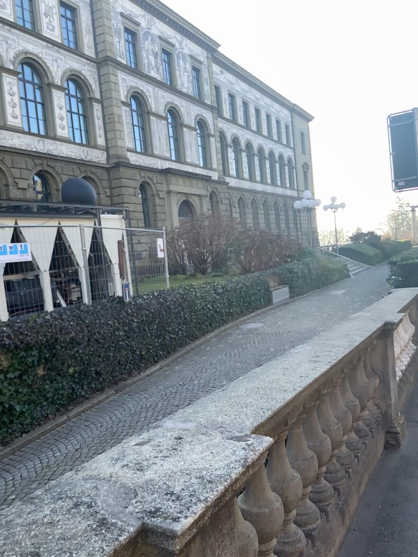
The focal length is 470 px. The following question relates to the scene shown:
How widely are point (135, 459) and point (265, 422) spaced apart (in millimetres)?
671

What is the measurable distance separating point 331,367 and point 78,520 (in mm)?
1526

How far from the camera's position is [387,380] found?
3861 millimetres

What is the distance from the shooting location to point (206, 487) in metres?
1.08

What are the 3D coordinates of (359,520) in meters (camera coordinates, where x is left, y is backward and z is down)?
(-0.91, -2.80, 1.49)

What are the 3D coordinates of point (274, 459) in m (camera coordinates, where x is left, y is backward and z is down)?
(-0.29, -2.05, 0.82)

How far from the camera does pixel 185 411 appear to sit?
1.63 meters

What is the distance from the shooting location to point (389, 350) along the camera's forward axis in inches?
154

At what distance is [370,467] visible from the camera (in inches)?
129

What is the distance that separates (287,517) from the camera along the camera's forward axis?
2.10 metres

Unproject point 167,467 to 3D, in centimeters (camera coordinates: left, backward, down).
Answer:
(10, -117, 49)

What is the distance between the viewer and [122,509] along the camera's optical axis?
1.00 m

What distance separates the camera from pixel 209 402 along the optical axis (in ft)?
5.52

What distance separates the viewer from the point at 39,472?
48.5 inches
